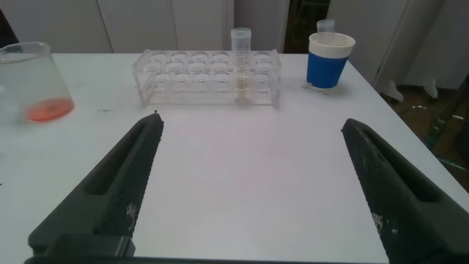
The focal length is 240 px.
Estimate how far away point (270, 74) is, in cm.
39.4
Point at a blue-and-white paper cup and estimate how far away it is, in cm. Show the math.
Position in the image: (330, 67)
Opposite edges: (328, 89), (332, 33)
Size in pixels = sqrt((332 - 328)^2 + (89 - 33)^2) = 56 px
Physical size ≈ 10.2 cm
Depth = focal length * physical size / size in pixels = 240 * 10.2 / 56 = 43.7 cm
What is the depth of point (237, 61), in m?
0.377
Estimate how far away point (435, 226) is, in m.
0.067
